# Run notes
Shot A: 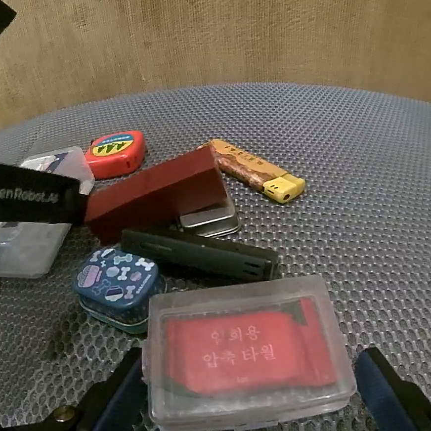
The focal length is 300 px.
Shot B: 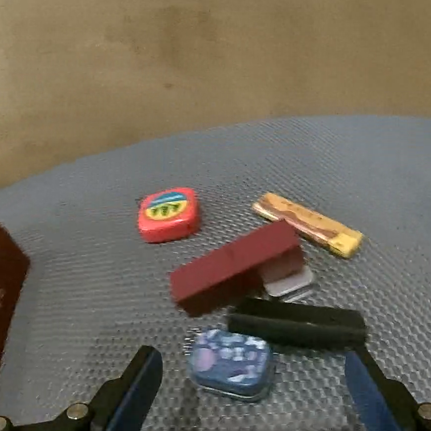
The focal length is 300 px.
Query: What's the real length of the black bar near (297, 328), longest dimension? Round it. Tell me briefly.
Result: Best guess, 7 centimetres.
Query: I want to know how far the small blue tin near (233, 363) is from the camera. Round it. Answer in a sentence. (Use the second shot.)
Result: The camera is 14 centimetres from the small blue tin near (233, 363).
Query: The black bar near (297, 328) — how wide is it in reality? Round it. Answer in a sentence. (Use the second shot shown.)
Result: I'd put it at 2 centimetres.
